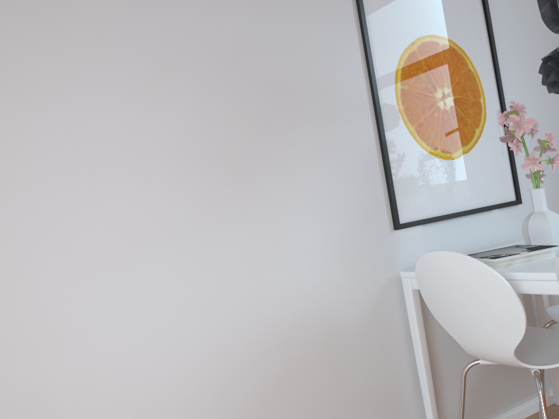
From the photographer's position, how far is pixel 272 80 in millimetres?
2094

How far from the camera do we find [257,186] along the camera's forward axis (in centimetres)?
202

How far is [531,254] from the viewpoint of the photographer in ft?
6.61

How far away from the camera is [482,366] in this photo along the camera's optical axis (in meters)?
2.55

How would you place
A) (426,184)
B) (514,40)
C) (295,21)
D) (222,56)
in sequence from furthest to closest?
(514,40)
(426,184)
(295,21)
(222,56)

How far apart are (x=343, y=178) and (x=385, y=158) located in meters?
0.22

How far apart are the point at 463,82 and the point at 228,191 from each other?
4.27ft

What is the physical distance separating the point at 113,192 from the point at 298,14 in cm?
99

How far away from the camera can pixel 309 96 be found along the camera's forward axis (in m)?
2.18

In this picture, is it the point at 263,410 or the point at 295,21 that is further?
the point at 295,21

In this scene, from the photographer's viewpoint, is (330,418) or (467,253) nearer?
(330,418)

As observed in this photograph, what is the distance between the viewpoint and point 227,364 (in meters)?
1.90

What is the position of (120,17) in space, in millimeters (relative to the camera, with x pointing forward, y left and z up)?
(1806, 500, 606)

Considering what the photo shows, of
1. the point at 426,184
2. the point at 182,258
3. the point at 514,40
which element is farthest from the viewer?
the point at 514,40

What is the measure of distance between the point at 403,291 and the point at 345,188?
484 mm

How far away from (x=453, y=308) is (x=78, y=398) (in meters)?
1.25

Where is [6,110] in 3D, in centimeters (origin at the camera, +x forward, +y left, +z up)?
(160, 77, 28)

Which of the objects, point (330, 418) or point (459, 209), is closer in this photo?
point (330, 418)

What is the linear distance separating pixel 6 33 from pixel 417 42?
5.36 ft

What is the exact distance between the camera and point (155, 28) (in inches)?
73.5

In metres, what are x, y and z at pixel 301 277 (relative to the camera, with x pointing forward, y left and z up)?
(2.08, -0.08, -0.24)

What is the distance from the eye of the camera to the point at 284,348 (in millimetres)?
2021

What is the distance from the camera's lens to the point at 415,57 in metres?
2.48
